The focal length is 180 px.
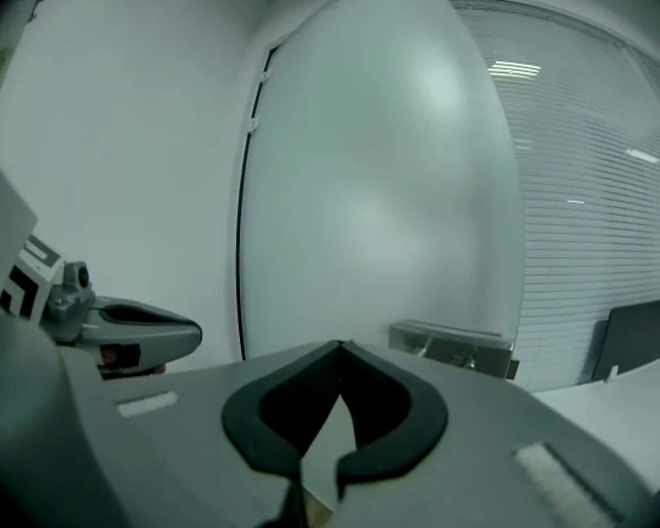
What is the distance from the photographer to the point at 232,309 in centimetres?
78.0

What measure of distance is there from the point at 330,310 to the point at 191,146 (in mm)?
851

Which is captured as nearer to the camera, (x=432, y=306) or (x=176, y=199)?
(x=432, y=306)

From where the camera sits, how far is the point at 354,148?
0.525m

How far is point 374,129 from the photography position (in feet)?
1.615

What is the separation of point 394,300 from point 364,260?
146mm

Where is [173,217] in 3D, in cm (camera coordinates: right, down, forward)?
(-60.1, -16.9, 58.4)

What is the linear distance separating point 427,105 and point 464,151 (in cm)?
19.2

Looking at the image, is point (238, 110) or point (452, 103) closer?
point (452, 103)

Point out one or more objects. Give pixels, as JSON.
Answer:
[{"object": "handle", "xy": [452, 343]}]

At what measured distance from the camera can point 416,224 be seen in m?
0.463

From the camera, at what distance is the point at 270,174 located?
67.9cm

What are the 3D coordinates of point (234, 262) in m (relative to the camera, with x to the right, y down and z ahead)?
(-0.415, -0.003, 0.762)

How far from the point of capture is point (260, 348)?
29.24 inches

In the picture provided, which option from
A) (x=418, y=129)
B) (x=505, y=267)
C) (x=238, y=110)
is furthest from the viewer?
(x=238, y=110)

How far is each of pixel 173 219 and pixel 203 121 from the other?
0.450 m

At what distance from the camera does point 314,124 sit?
584mm

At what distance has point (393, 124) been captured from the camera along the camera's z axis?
1.524 feet
